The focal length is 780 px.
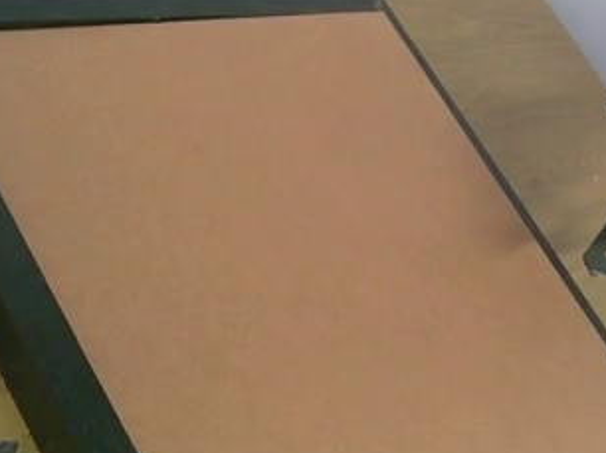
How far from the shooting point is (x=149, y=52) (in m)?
0.39

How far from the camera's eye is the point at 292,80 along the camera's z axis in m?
0.45

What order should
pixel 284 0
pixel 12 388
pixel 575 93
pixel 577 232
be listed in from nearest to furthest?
pixel 12 388, pixel 284 0, pixel 577 232, pixel 575 93

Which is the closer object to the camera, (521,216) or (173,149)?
(173,149)

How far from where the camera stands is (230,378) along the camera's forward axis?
31.8 centimetres

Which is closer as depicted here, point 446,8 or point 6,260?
point 6,260

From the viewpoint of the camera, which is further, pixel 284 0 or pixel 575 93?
pixel 575 93

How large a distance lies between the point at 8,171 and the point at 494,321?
27.0cm

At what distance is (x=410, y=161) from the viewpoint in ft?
1.57

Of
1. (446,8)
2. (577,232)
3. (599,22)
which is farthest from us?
(599,22)

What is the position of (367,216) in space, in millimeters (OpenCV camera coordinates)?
(36, -6, 430)

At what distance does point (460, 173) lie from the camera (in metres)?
0.50

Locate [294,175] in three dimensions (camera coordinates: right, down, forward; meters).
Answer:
(-0.004, -0.027, 0.411)

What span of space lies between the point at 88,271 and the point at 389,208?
0.631 ft

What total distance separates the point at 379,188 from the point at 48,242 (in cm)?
20.2

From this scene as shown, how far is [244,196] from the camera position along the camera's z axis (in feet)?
1.25

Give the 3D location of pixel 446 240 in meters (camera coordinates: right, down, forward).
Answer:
(0.086, 0.008, 0.459)

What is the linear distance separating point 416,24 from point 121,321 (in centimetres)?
40.4

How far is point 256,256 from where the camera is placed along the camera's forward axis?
366 mm

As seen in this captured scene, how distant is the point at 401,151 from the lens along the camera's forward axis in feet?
1.57

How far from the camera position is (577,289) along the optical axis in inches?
20.00

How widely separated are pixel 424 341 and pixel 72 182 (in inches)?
7.55

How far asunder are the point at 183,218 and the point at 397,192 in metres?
0.15
